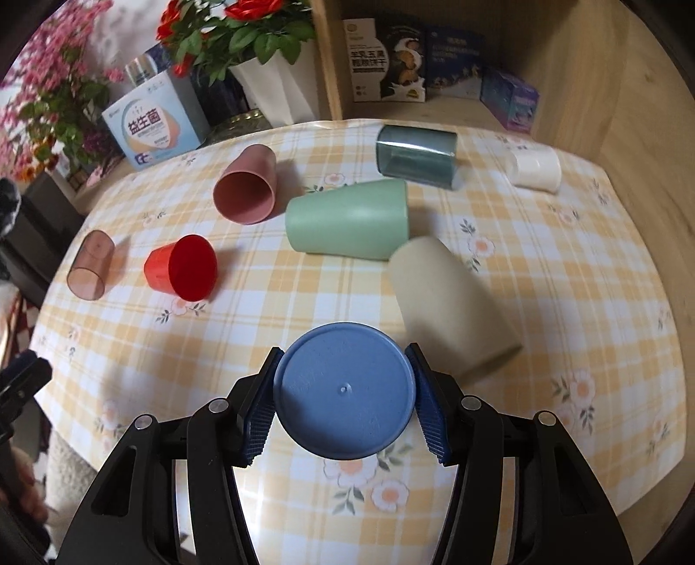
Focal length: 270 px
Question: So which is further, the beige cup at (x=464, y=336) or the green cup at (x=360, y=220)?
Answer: the green cup

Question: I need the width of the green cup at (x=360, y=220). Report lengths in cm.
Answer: 6.1 cm

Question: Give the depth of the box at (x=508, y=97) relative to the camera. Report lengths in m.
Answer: 0.376 m

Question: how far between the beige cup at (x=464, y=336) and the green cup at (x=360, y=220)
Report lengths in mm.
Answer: 119 mm

